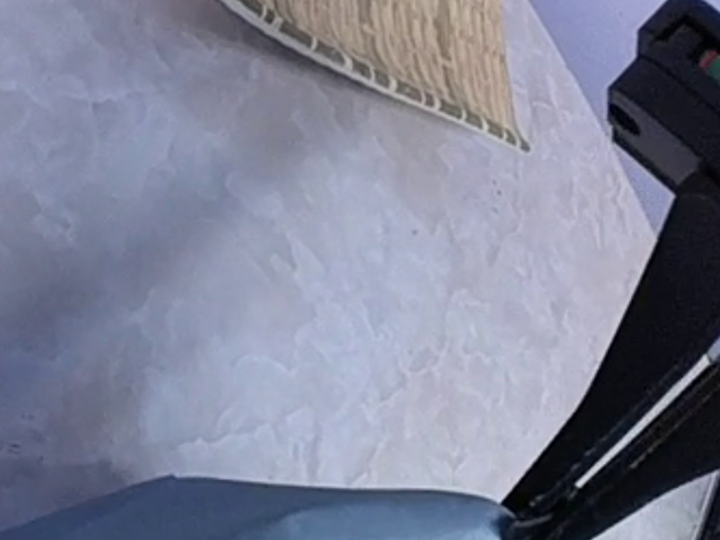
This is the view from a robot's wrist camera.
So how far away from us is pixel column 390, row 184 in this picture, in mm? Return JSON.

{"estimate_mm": 330}

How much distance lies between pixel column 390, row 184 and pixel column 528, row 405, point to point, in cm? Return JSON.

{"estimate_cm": 12.4}

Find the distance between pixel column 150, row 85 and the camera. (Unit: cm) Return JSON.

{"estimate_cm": 25.5}

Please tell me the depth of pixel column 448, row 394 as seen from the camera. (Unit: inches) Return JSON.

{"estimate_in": 12.5}

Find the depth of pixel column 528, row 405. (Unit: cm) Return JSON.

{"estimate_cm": 35.7}

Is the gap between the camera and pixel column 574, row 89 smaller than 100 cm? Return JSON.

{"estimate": true}

